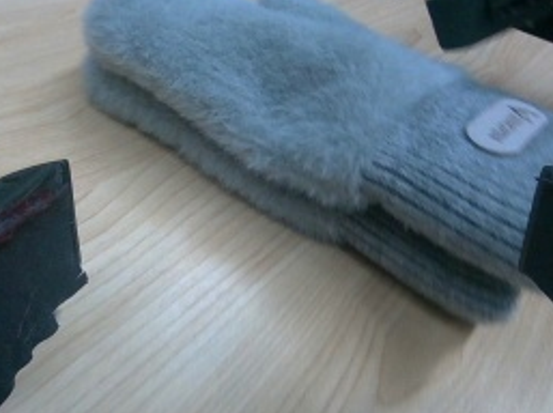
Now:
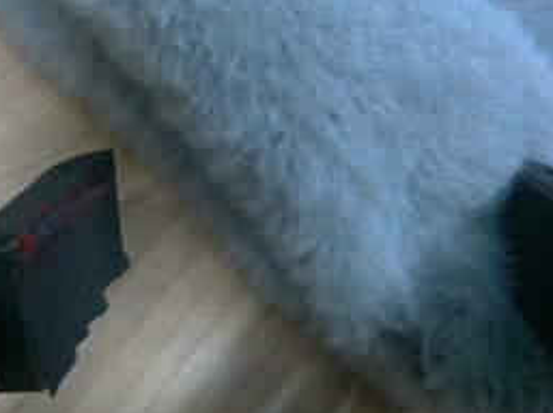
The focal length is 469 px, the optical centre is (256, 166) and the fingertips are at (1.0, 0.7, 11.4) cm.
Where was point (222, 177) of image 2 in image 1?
[214, 135]
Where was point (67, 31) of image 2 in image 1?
[123, 87]
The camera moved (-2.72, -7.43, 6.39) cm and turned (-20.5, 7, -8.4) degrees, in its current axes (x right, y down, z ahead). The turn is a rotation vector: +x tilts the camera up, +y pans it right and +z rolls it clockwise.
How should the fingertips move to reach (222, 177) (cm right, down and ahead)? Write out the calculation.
In image 1: (214, 135)
Lens distortion: small
Without the rotation = (214, 135) rotated by (20.5, -7, 8.4) degrees = (167, -59)
Shift in y = -59 − 177 = -236 px
Pixels from centre = -59 − 166 = -225 px
Depth = (focal length × move down − pixels from centre × move ahead) ÷ shift = (469 × (-7.43) − (-225) × 6.39) ÷ (-236) = (-3484.67 − (-1437.75)) ÷ (-236) = -2046.92 ÷ (-236) = 8.7 cm
Right of the camera = (x − centre x) × depth ÷ focal length = (222 − 256) × 8.7 ÷ 469 = -0.6 cm
Down from the camera = (y − centre y) × depth ÷ focal length = (177 − 166) × 8.7 ÷ 469 = 0.2 cm
From the fingertips = (right, down, depth) − fingertips = (-0.6, 0.2, 8.7) − (1.0, 0.7, 11.4) = (-1.6, -0.5, -2.7) cm
Between the fingers? maybe
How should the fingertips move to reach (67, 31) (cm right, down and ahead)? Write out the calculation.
In image 1: (123, 87)
Lens distortion: small
Without the rotation = (123, 87) rotated by (20.5, -7, 8.4) degrees = (62, -143)
Shift in y = -143 − 31 = -174 px
Pixels from centre = -143 − 166 = -309 px
Depth = (focal length × move down − pixels from centre × move ahead) ÷ shift = (469 × (-7.43) − (-309) × 6.39) ÷ (-174) = (-3484.67 − (-1974.51)) ÷ (-174) = -1510.16 ÷ (-174) = 8.7 cm
Right of the camera = (x − centre x) × depth ÷ focal length = (67 − 256) × 8.7 ÷ 469 = -3.5 cm
Down from the camera = (y − centre y) × depth ÷ focal length = (31 − 166) × 8.7 ÷ 469 = -2.5 cm
From the fingertips = (right, down, depth) − fingertips = (-3.5, -2.5, 8.7) − (1.0, 0.7, 11.4) = (-4.5, -3.2, -2.7) cm
Between the fingers? no
